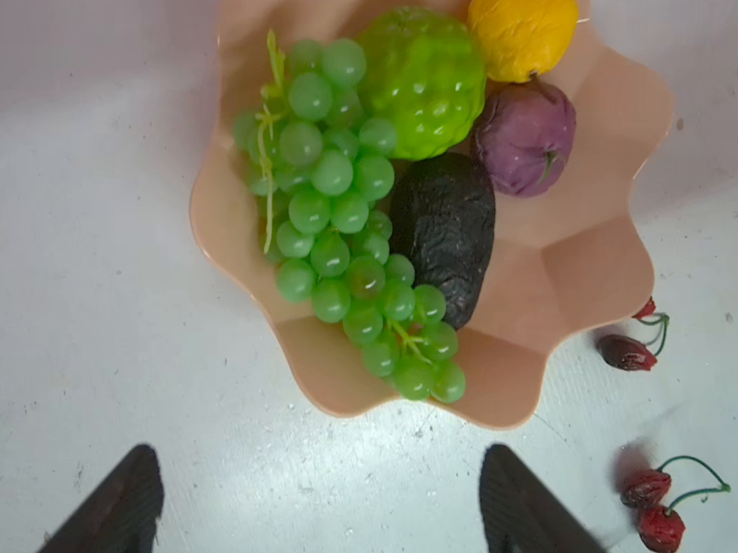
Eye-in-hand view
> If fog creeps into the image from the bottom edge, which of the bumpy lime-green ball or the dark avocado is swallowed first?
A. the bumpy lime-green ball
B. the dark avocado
B
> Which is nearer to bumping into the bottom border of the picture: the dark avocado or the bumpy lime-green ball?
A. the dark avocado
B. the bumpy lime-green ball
A
